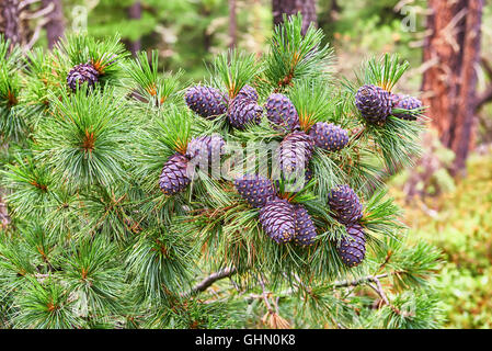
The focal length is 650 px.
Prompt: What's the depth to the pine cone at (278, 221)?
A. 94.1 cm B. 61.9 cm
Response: A

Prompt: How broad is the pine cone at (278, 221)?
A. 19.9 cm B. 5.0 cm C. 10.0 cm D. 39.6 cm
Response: B

